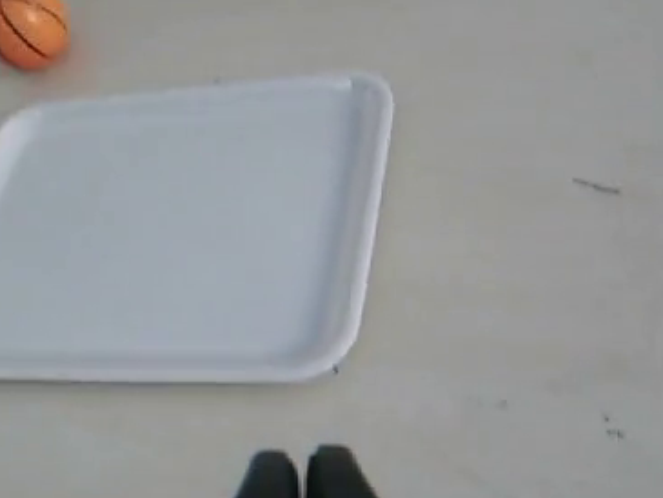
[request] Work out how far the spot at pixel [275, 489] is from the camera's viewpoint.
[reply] approx. 0.101 metres
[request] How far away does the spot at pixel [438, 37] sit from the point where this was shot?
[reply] approx. 0.519 metres
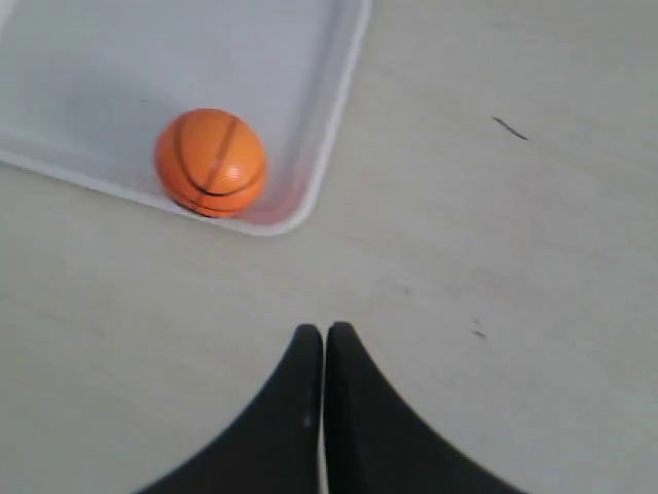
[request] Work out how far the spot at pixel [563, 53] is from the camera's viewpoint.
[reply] approx. 0.316 metres
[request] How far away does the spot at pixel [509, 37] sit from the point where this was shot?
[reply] approx. 0.322 metres
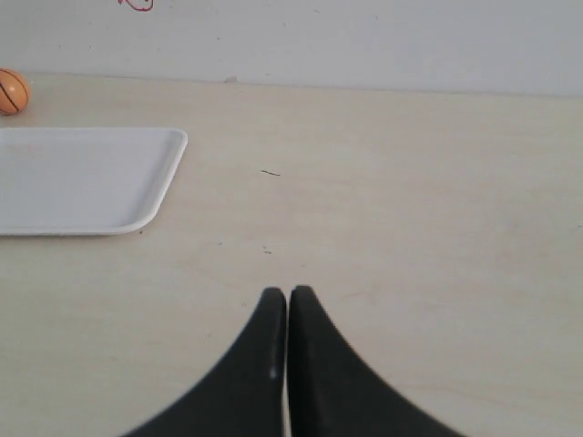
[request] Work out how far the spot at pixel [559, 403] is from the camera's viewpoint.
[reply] approx. 0.270 metres
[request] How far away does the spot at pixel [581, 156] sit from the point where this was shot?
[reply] approx. 0.486 metres
